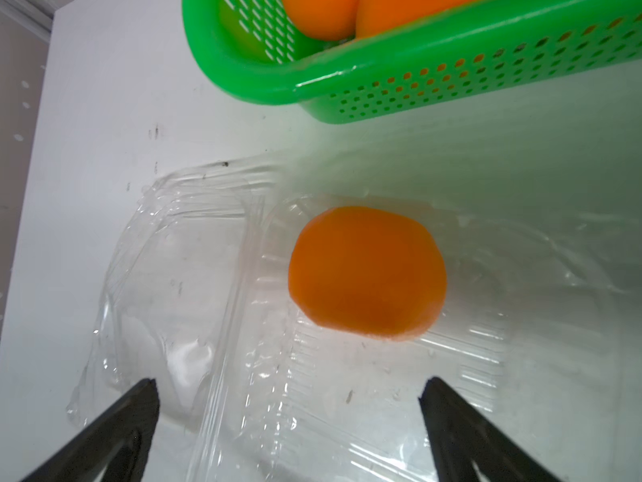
Assuming x increases rightward, does the green basket at (488,45) have a larger x-coordinate than the image's centre pixel? -> yes
To tow the green basket at (488,45) closer to the centre of the photo, which side of it should the rope be tied to, right or left? -> left
